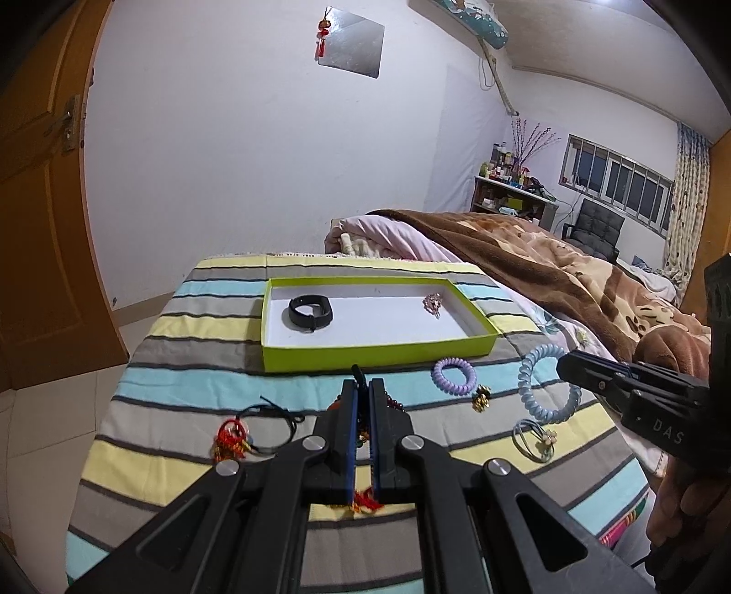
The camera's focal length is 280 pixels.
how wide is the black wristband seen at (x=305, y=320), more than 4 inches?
No
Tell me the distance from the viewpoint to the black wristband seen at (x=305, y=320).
12.9 inches
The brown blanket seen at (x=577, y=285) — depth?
26.4 inches
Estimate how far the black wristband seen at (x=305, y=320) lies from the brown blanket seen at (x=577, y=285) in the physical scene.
31.9 inches
